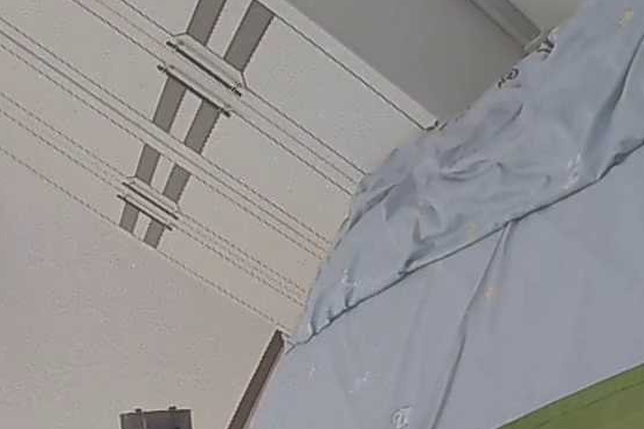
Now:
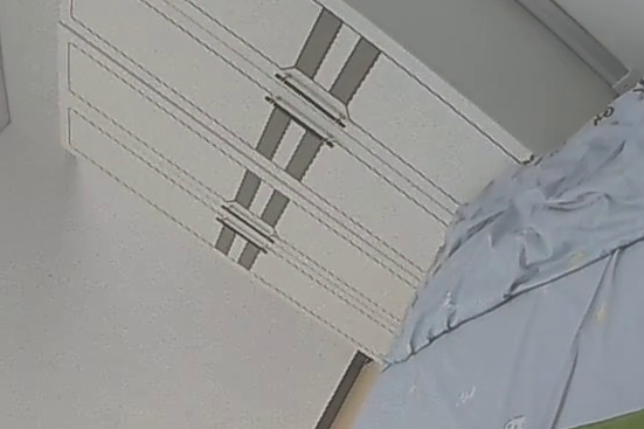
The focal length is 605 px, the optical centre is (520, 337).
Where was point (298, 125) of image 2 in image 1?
[193, 95]
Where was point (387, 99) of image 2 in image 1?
[284, 66]
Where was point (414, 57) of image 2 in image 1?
[310, 21]
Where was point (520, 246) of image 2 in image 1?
[414, 219]
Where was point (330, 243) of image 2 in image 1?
[235, 218]
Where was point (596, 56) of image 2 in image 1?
[511, 20]
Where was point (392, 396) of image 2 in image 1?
[293, 380]
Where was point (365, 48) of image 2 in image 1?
[257, 12]
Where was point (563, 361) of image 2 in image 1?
[451, 347]
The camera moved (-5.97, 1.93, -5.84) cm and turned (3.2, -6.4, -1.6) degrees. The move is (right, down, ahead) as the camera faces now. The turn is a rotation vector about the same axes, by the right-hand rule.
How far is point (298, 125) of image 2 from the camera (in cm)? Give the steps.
Match in image 1: (193, 95)
Lens distortion: too large to triangulate
Depth by eye ≈ 170.6 cm
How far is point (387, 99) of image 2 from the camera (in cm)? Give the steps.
Match in image 1: (284, 66)
Lens distortion: too large to triangulate
Depth by eye ≈ 152.9 cm
